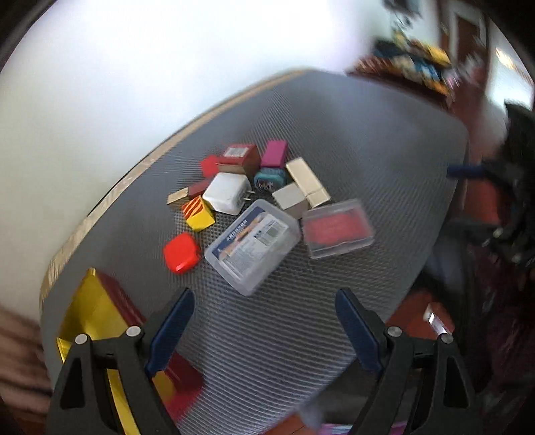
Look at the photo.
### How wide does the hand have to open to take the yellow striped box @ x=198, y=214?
3.8cm

